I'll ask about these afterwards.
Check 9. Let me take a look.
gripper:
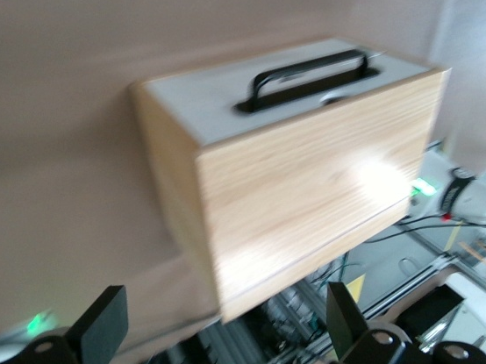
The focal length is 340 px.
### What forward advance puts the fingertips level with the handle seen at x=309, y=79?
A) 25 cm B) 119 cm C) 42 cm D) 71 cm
A

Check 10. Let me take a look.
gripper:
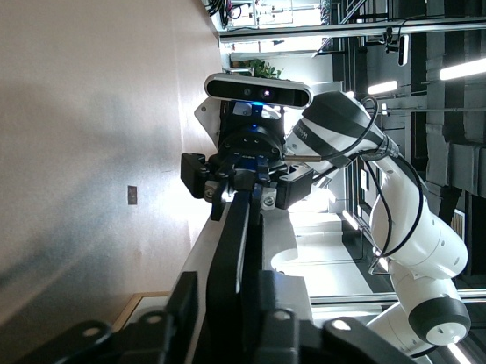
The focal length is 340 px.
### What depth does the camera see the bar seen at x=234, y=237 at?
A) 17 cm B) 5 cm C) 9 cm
A

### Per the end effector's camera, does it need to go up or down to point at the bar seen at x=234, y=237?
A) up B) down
A

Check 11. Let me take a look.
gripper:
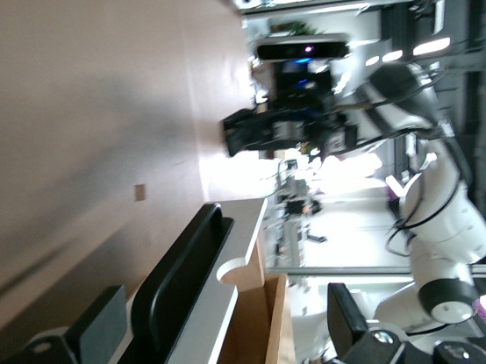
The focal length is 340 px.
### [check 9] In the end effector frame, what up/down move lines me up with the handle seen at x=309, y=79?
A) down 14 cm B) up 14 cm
B

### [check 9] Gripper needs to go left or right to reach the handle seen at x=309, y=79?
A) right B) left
A

